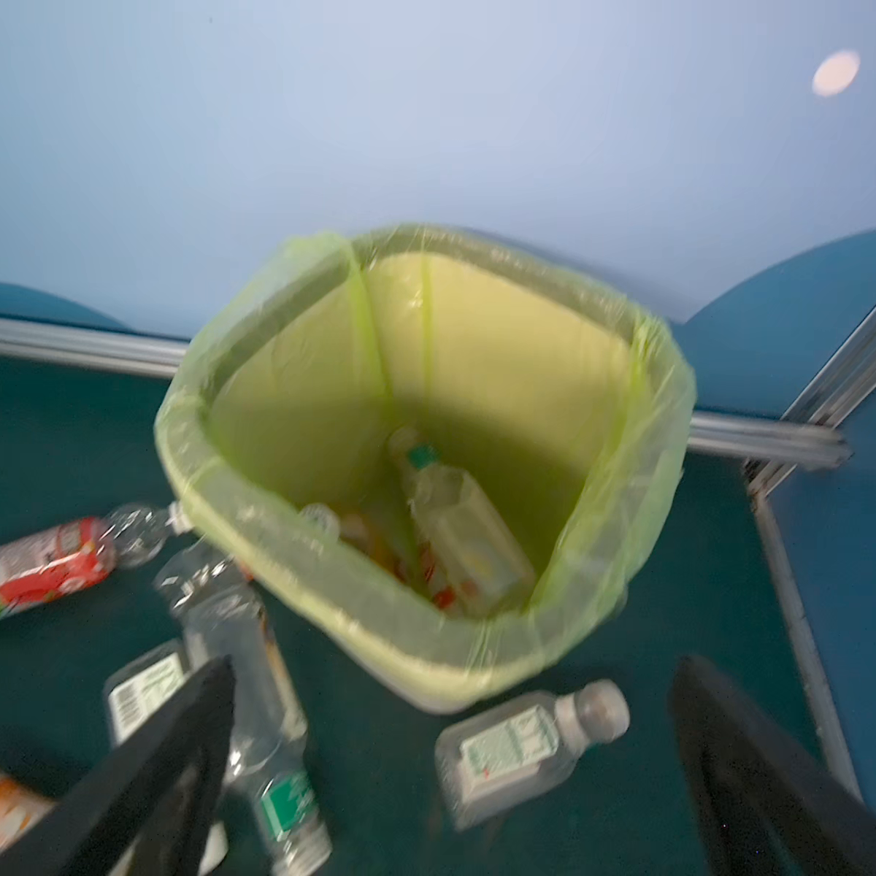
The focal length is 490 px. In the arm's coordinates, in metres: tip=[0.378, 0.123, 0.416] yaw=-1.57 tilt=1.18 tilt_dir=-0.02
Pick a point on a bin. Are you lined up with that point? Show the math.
Bin: pixel (413, 323)
Going straight down, the gripper lands at: (425, 812)
Error right in the image ≈ -0.015 m
Error up in the image ≈ 0.299 m
Image right, in the arm's axes = (cos(yaw), sin(yaw)) = (cos(-1.57), sin(-1.57)) = (0.001, -1.000)
Image up, in the arm's axes = (-sin(yaw), cos(yaw)) = (1.000, 0.001)
Move = error right × image right + error up × image up = -0.015 × (0.001, -1.000) + 0.299 × (1.000, 0.001) = (0.299, 0.015) m
New position = tip + move = (0.378, 0.123) + (0.299, 0.015) = (0.677, 0.138) m
Length of the move = √(0.299² + 0.015²) = 0.299 m
Lined up (within 0.02 m)? 0.299 ≥ 0.02, so no
